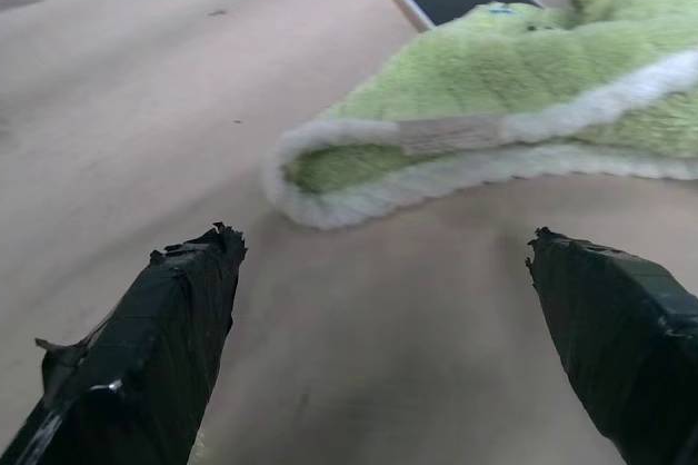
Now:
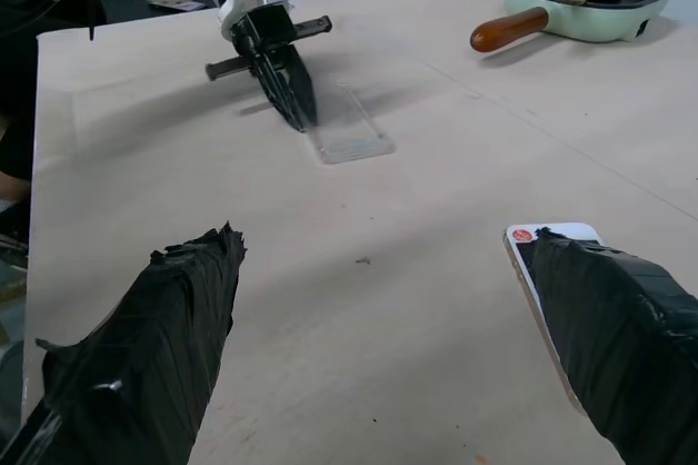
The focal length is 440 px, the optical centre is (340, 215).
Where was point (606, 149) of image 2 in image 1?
out of view
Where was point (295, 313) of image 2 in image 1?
[128, 55]
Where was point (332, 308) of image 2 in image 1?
[171, 43]
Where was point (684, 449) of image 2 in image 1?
on the gripper
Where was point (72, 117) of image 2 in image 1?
out of view
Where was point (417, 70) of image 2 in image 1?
out of view
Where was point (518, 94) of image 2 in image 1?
out of view
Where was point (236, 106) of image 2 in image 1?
out of view
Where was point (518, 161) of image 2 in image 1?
out of view
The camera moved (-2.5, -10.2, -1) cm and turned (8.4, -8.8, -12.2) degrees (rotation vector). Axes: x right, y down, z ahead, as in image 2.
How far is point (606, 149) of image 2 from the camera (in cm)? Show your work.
Match in image 1: out of view, so can't triangulate
Depth ≈ 30.4 cm
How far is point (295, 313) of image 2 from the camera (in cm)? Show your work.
Match in image 1: (128, 55)
Lens distortion: small
Without the rotation = (128, 55) rotated by (-8.4, 8.8, 12.2) degrees = (241, 101)
Parallax in y = 101 - 313 = -212 px
Pixels from centre = 101 - 215 = -114 px
Depth = (focal length × move down - pixels from centre × move ahead) / parallax = (440 × (-10.2) - (-114) × (-1)) / (-212) = (-4488 - 114) / (-212) = -4602 / (-212) = 21.7 cm
